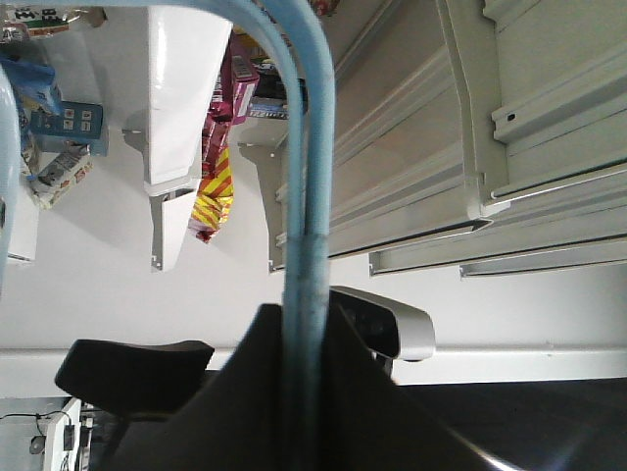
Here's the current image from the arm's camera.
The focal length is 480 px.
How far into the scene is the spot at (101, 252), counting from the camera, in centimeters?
131.0
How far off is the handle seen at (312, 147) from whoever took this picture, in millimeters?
99
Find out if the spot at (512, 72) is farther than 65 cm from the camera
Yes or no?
No
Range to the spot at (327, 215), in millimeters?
110
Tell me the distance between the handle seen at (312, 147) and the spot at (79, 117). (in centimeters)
109.3
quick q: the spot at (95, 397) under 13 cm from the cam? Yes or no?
No
